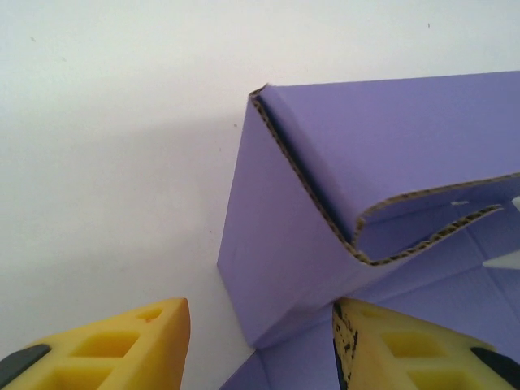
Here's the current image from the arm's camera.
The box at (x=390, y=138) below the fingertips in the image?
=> No.
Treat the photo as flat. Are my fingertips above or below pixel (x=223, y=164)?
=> Below.
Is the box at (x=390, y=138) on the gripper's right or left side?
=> Right.
